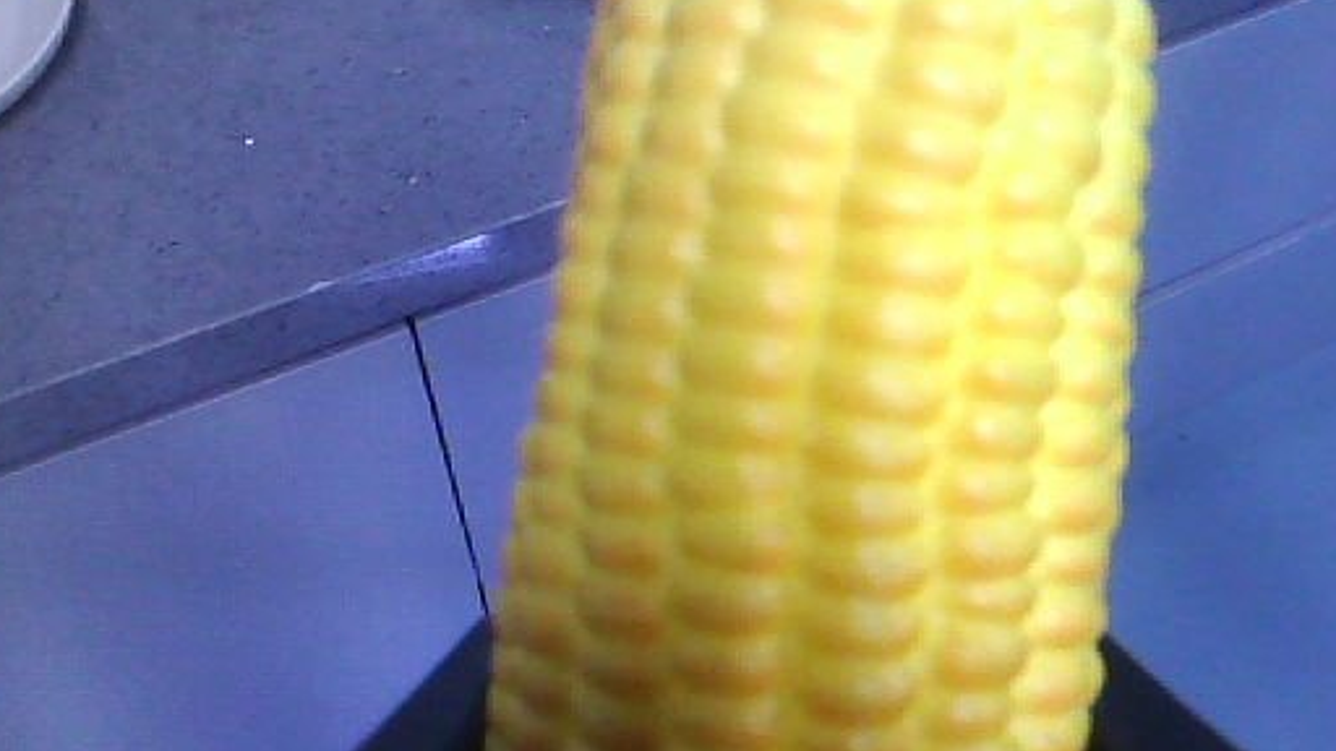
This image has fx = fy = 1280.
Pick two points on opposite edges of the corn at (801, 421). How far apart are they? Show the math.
Real size ≈ 4.4 cm
Edge pixels: (542, 396), (1123, 454)
Size in the image = √((1123 - 542)² + (454 - 396)²) = 584 px
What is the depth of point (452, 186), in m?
0.589
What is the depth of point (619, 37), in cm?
9.2
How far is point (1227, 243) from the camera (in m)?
1.079
